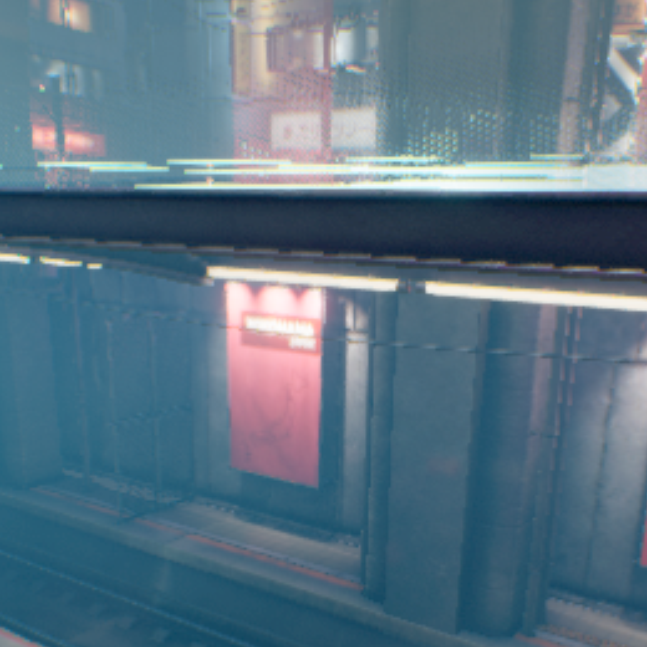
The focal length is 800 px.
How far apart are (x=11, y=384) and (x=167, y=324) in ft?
14.5

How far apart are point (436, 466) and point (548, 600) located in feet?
13.7

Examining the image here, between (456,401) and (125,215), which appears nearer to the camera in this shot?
(125,215)

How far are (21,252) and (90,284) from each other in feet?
54.7

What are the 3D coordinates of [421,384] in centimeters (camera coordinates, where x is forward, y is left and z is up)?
(1355, -169, -112)

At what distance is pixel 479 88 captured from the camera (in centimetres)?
1271

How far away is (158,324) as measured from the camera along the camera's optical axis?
2109 cm

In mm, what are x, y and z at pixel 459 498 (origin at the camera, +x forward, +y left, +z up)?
(13246, -2339, -3050)

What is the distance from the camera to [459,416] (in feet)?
43.2

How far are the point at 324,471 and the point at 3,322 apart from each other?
915 centimetres

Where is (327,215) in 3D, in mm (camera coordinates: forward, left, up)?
(3307, -24, 388)

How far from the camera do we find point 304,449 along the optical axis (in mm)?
17754

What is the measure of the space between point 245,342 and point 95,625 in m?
7.03

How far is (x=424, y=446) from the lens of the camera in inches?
535

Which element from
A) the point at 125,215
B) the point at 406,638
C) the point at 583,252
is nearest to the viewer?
the point at 583,252

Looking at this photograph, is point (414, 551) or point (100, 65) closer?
point (414, 551)

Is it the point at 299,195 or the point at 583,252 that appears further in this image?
the point at 299,195

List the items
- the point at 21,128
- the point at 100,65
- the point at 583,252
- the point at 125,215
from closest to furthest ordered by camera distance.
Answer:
the point at 583,252 < the point at 125,215 < the point at 21,128 < the point at 100,65

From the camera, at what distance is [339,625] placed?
14.9 metres

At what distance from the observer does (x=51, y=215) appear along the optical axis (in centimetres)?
430

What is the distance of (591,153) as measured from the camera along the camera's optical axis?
13.0 metres

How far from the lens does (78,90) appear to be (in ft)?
149

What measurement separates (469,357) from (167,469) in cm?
1119
